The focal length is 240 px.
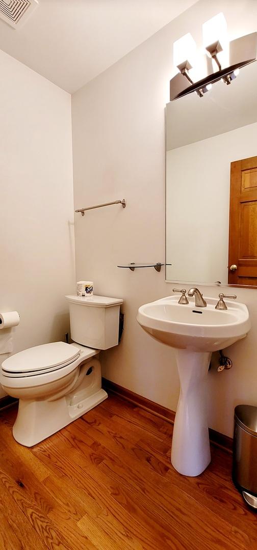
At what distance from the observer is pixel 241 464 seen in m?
1.03

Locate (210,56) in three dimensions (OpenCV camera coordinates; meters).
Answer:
(0.38, -1.03, 1.12)

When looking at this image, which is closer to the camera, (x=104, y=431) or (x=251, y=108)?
(x=251, y=108)

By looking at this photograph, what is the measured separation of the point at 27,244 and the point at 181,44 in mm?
1431

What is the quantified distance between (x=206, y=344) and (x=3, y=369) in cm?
106

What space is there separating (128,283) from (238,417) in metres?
0.95

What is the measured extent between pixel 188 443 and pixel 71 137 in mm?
2226

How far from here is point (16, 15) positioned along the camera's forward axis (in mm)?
1295

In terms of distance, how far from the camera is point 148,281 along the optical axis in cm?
152

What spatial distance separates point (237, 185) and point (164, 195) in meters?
0.41

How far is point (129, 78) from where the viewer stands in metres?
1.54

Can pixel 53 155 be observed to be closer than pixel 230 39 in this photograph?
No

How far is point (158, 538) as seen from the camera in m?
0.87

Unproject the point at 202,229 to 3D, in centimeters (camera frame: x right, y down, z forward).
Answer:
(40, -24, 129)

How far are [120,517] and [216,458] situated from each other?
56 centimetres

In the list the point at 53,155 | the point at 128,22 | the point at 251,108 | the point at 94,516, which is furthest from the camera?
the point at 53,155

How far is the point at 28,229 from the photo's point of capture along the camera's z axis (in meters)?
1.69

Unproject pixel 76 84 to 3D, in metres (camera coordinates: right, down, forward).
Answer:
(-0.40, -1.46, 1.82)

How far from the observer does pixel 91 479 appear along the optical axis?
1.10 metres

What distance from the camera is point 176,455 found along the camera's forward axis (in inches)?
44.9

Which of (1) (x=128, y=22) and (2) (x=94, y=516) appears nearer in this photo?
(2) (x=94, y=516)

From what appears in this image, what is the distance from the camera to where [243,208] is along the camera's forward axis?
44.8 inches

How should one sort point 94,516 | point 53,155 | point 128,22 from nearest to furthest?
point 94,516 < point 128,22 < point 53,155
